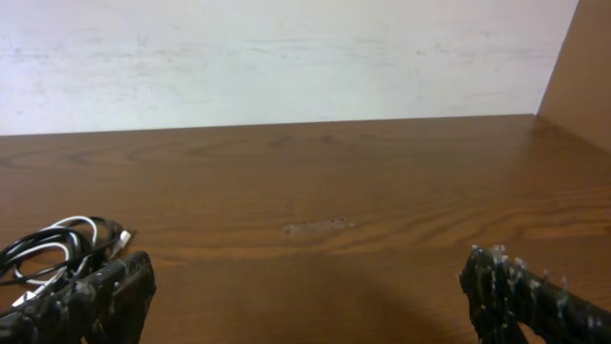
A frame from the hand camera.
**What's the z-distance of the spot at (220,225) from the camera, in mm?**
362

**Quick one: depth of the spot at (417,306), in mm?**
269

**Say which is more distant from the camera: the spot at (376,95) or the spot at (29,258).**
spot at (376,95)

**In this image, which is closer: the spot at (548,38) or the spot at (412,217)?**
spot at (412,217)

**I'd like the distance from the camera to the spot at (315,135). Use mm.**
567

